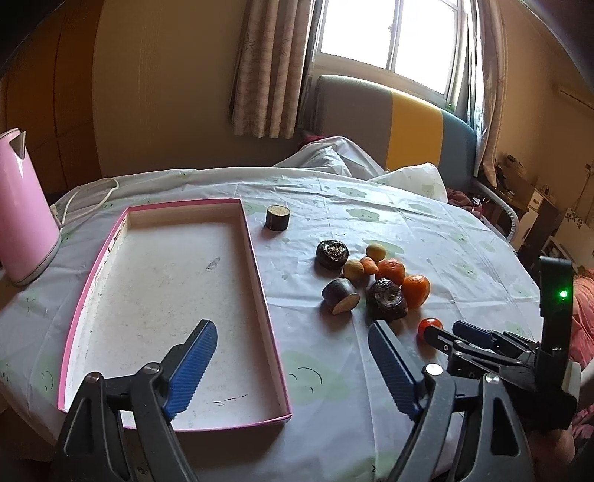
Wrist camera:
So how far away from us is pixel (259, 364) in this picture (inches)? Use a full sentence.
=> Pixel (259, 364) has a depth from the camera of 7.0 inches.
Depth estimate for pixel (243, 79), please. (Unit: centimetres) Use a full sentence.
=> The distance between the lens and pixel (243, 79) is 81.8 centimetres.
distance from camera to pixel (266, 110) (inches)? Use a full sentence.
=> In camera coordinates, pixel (266, 110) has a depth of 35.6 inches.
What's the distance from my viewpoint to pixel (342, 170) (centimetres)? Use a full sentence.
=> In this image, the depth of pixel (342, 170) is roughly 66.2 centimetres.
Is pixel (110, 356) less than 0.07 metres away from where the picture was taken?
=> no
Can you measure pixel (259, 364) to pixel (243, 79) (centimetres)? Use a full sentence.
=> Pixel (259, 364) and pixel (243, 79) are 115.5 centimetres apart.
